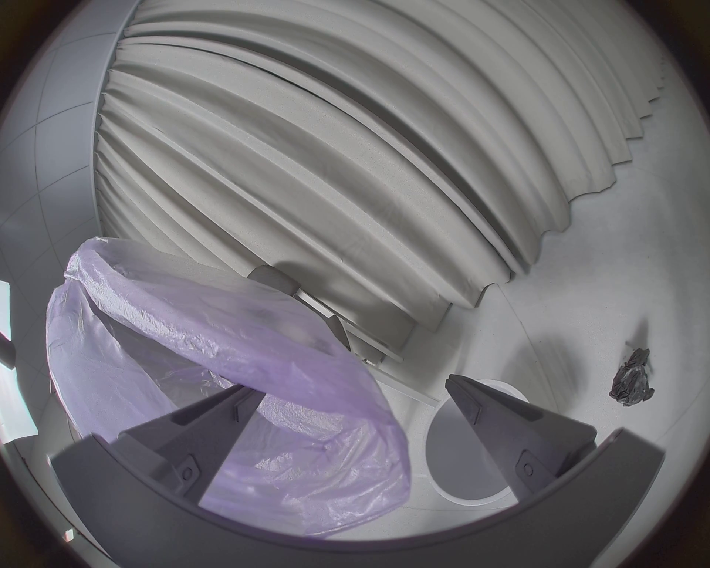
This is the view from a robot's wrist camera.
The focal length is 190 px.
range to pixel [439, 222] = 58.6cm
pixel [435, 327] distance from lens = 81.2cm
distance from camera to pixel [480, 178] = 44.7cm
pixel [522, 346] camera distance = 44.1cm
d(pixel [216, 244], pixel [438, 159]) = 98.8cm
